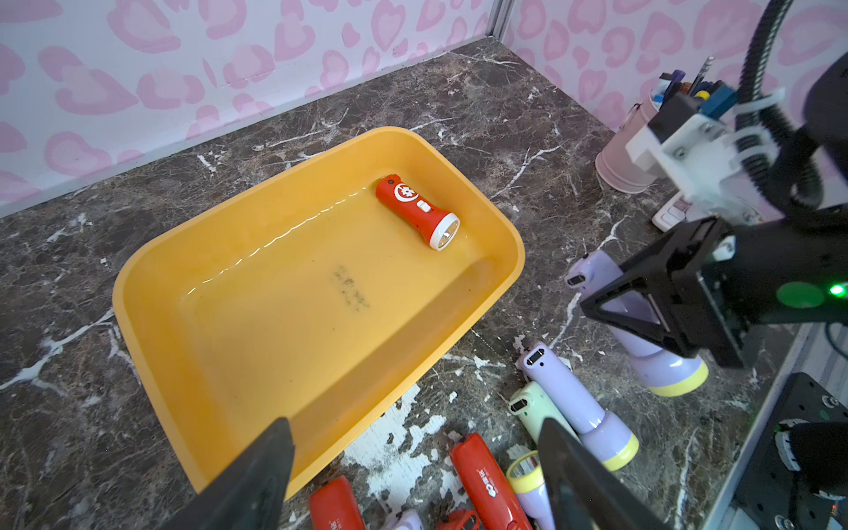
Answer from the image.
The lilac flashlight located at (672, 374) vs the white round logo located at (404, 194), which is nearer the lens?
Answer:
The lilac flashlight.
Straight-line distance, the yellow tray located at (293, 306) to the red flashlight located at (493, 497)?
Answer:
0.260 m.
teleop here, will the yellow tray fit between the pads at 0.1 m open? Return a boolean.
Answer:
False
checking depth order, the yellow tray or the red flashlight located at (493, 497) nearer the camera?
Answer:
The red flashlight.
